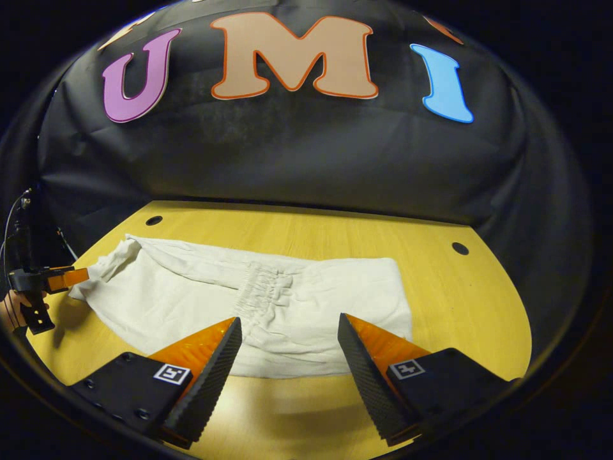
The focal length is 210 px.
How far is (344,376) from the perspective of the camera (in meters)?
0.19

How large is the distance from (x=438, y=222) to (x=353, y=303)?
0.49m

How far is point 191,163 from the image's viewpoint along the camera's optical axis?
461 millimetres

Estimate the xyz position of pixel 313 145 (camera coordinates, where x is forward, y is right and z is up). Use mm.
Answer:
(443, 21, 223)

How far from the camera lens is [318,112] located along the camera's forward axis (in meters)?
0.39

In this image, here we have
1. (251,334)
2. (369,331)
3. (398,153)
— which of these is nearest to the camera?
(369,331)

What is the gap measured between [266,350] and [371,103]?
1.816 feet

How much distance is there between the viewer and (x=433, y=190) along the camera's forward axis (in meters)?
0.48

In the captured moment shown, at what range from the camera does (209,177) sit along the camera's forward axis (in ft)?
1.64

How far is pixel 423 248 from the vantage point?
17.36 inches

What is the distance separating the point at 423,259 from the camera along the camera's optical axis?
406 millimetres

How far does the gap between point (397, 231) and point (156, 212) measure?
76.3 cm

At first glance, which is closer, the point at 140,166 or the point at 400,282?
the point at 400,282

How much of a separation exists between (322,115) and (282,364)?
0.52 m

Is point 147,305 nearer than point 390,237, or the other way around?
point 147,305

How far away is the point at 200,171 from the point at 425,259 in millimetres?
622

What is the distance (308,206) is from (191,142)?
0.38 m

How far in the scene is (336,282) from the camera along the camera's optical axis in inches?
11.95

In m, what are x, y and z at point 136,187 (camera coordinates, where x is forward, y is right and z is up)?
(0.485, -0.553, 0.166)

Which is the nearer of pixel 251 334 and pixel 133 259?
pixel 251 334

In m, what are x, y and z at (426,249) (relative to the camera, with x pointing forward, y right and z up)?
(0.439, 0.296, -0.051)

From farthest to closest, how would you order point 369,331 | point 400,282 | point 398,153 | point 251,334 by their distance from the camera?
1. point 398,153
2. point 400,282
3. point 251,334
4. point 369,331

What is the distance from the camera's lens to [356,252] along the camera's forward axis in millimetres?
428
